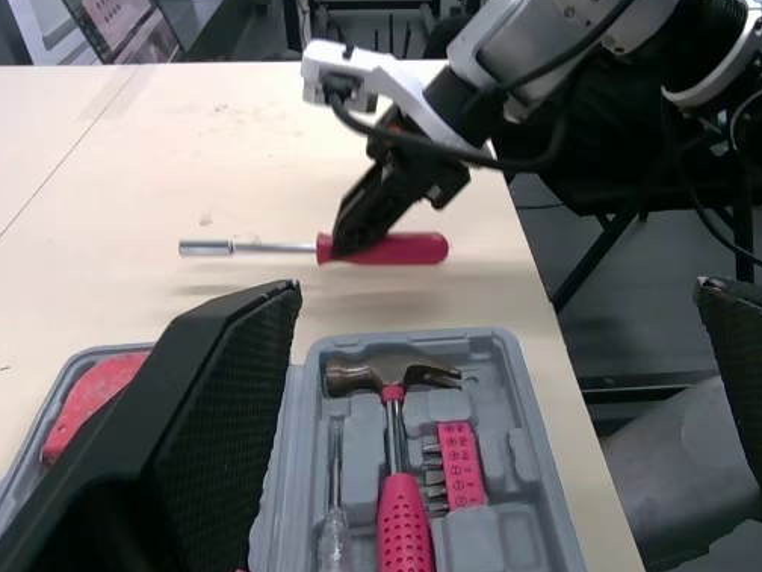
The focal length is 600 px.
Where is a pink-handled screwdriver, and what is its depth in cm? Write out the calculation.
Pixel: (410, 247)
Endpoints: (179, 248), (448, 248)
Size in the image = 448 - 179 = 269 px
Real size ≈ 18.4 cm
Depth = focal length * real size / size in the image = 600 * 18.4 / 269 = 41.0 cm
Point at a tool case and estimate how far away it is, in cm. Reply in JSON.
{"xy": [507, 542], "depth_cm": 25.1}
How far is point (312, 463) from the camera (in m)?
0.273
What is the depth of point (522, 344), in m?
0.356
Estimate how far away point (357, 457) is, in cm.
27.9
